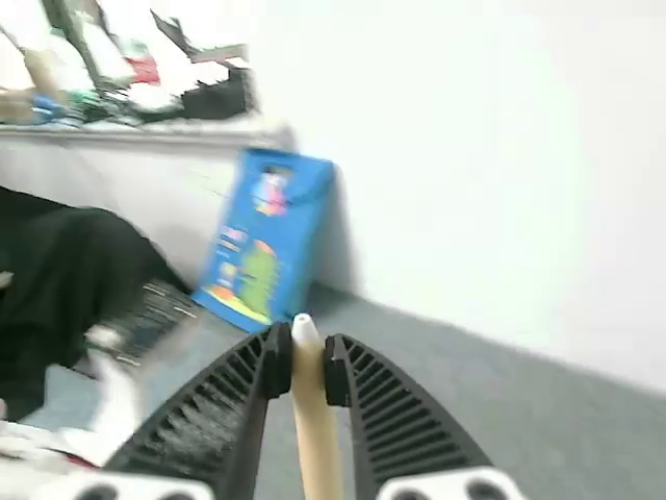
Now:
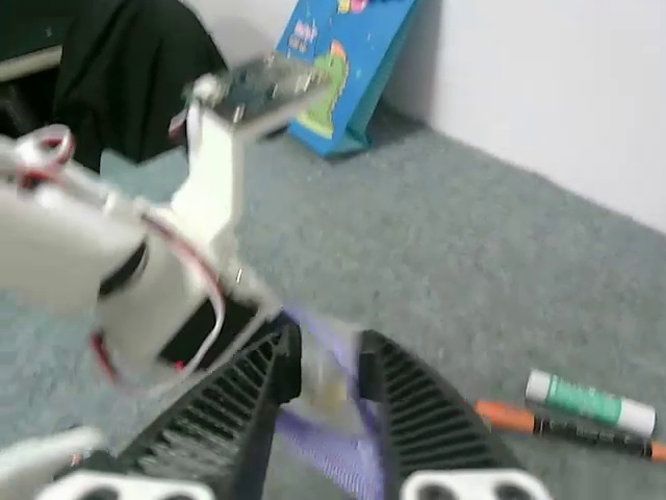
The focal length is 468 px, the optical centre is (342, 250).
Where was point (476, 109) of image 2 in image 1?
[389, 278]
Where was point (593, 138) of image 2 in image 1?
[485, 291]
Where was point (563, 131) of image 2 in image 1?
[461, 288]
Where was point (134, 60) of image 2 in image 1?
[81, 276]
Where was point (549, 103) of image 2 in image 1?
[444, 268]
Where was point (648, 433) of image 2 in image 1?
out of view
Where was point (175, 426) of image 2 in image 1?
on the gripper
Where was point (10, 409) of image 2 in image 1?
out of view
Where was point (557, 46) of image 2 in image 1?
[437, 226]
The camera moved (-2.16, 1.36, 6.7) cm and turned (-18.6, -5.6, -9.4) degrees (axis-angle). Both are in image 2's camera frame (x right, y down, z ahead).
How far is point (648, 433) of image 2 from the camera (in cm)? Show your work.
Same point in image 1: out of view, so can't triangulate
Depth by eye ≈ 32.3 cm
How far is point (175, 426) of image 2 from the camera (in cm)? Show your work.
Same point in image 1: it moves with the camera, so can't triangulate
Depth by eye ≈ 8.7 cm
